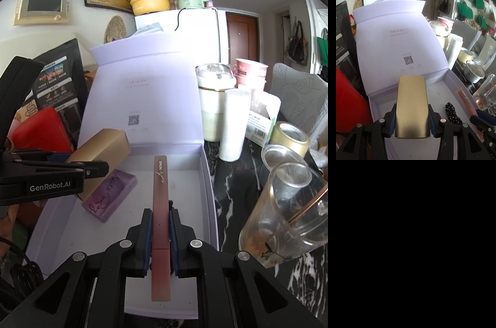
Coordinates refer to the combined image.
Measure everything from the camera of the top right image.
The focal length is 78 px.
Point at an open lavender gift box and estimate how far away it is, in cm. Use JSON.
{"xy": [437, 78], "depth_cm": 21.4}
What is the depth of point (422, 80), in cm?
12.7
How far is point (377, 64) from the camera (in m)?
0.150
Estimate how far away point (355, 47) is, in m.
0.134
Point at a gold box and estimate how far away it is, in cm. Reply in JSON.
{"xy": [412, 107], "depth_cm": 10.0}
